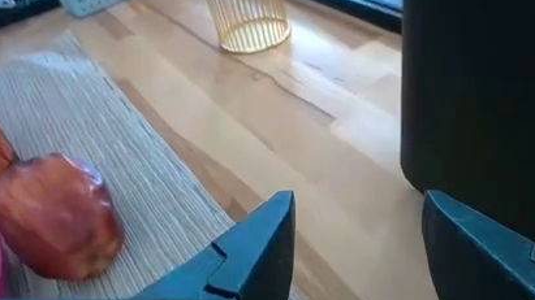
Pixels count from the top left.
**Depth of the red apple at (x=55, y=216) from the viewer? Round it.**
23 centimeters

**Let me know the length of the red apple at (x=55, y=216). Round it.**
8 centimeters

